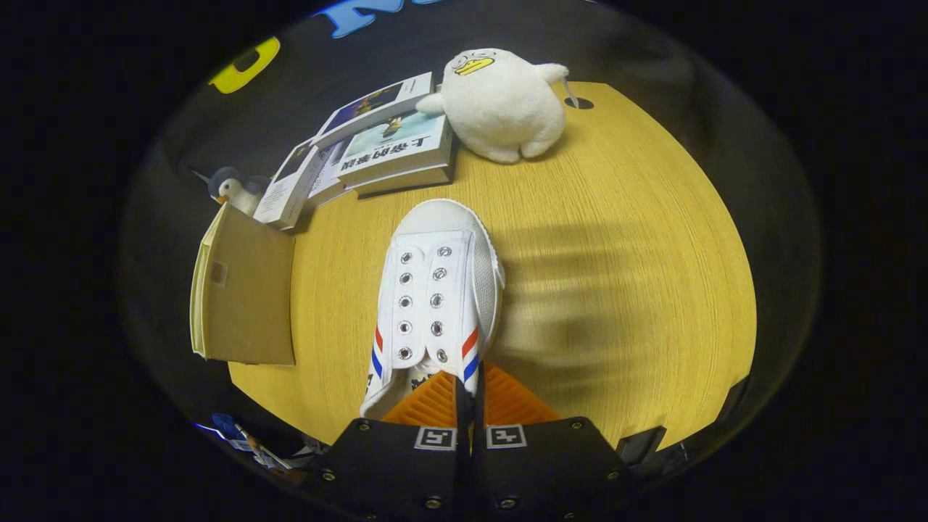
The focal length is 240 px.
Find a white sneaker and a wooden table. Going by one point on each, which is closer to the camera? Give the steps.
White sneaker: at (438, 290), depth ≈ 12.9 cm
Wooden table: at (616, 290), depth ≈ 21.0 cm
Compare the depths: 12.9 < 21.0
Closer: white sneaker
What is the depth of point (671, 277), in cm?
19.6
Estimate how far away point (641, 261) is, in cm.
21.2
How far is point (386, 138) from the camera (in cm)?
27.1
